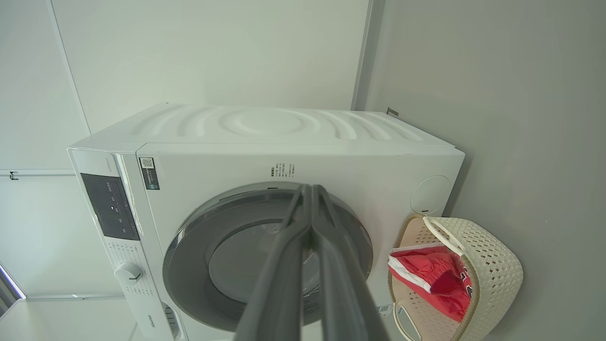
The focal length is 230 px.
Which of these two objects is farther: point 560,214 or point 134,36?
point 134,36

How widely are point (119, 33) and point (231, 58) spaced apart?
15.51 inches

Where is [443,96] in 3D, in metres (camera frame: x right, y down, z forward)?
(0.369, -0.243, 0.599)

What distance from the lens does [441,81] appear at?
23.77 inches

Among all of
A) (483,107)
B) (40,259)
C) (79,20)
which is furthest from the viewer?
(40,259)

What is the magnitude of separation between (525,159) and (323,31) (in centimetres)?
78.2

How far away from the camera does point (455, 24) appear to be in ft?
1.845

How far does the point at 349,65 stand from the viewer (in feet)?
3.037

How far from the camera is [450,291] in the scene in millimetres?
436

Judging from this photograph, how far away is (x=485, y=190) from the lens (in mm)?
474

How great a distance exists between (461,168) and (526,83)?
199mm

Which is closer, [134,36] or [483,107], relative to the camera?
[483,107]

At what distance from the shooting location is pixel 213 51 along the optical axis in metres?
0.855

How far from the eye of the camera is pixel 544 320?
352 millimetres

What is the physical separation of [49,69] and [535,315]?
5.030 feet

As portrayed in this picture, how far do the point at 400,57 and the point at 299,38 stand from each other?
37.3 centimetres

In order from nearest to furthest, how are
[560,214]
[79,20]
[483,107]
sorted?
[560,214]
[483,107]
[79,20]

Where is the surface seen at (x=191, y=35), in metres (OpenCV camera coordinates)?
(-0.398, -0.556, 0.826)

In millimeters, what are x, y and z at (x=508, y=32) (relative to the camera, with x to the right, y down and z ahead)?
(401, -306, 429)

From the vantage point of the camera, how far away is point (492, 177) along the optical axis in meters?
0.460

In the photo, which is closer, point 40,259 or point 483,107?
point 483,107

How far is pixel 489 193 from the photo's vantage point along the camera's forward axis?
464mm

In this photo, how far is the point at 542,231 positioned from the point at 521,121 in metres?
0.197
